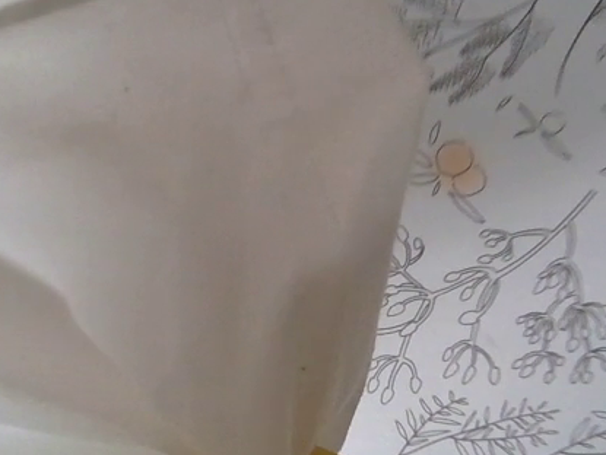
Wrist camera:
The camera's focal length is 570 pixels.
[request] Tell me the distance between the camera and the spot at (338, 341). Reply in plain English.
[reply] The spot at (338, 341) sits about 163 millimeters away.
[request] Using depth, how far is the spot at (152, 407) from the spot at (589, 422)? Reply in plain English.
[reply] It comes to 132 millimeters.
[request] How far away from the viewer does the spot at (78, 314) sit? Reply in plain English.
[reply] 167 millimeters, roughly.
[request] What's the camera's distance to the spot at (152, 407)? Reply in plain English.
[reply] The camera is 163 millimeters from the spot at (152, 407).
